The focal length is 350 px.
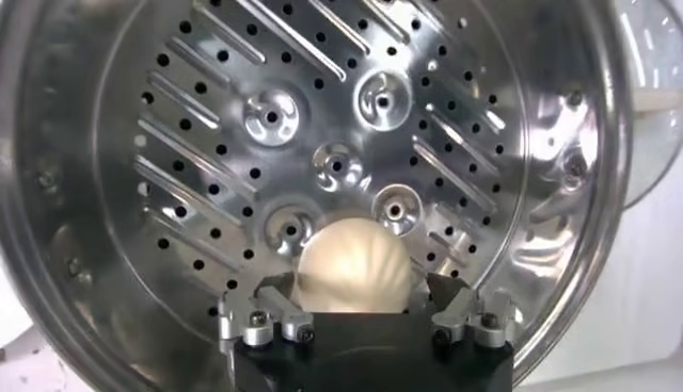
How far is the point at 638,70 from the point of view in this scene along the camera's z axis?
16.99 inches

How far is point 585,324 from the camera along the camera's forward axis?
0.501 meters

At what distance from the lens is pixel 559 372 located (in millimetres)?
499

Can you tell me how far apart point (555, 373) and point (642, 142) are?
341 millimetres

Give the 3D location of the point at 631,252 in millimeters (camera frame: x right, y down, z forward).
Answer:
(408, 79, 495)

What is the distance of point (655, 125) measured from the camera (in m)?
0.458

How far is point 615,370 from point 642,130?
1.116 feet

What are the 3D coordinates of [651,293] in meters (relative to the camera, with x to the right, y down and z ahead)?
(0.456, 0.143, 0.517)

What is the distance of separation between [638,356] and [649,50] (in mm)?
444

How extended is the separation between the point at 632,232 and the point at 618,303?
107 mm

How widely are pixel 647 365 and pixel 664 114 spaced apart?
0.362 metres

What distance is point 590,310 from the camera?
499mm

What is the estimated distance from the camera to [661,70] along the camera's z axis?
0.438 m

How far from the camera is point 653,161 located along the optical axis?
0.471 m

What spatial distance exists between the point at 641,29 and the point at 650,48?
27 mm

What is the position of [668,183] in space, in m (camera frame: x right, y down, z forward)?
(0.452, -0.019, 0.485)

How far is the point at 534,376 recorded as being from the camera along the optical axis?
49.3 centimetres

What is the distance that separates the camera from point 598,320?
1.655 ft
